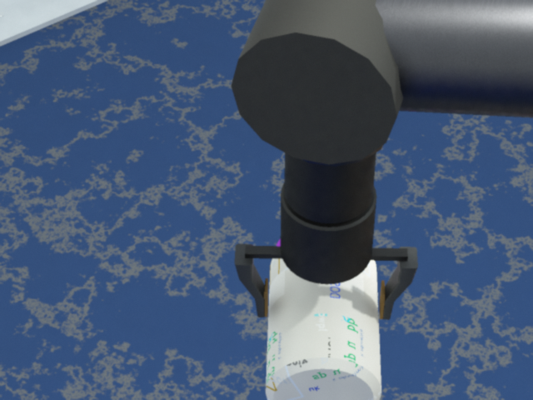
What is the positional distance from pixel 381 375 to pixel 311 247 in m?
1.215

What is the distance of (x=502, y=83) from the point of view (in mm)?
756

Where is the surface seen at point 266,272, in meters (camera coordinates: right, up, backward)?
(-0.001, -0.126, -2.249)

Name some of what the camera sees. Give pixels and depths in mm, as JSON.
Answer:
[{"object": "jar", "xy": [322, 337], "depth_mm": 961}]

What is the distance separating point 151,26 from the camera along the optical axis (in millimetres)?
2731

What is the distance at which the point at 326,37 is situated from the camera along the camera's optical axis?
0.746 m

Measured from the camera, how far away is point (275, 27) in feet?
2.507

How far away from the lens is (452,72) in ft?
2.499

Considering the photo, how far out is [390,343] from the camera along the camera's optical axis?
2136 mm

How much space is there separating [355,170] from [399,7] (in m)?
0.134

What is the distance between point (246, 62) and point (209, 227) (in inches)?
61.25

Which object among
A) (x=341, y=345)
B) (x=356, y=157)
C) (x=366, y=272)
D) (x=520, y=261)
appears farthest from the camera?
(x=520, y=261)

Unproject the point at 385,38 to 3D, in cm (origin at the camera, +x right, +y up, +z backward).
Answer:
(7.1, 9.7, -76.9)

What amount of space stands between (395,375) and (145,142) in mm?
712

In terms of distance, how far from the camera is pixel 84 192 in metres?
2.389

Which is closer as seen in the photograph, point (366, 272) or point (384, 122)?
point (384, 122)

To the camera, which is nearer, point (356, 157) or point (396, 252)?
point (356, 157)

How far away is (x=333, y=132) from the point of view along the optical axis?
797 millimetres
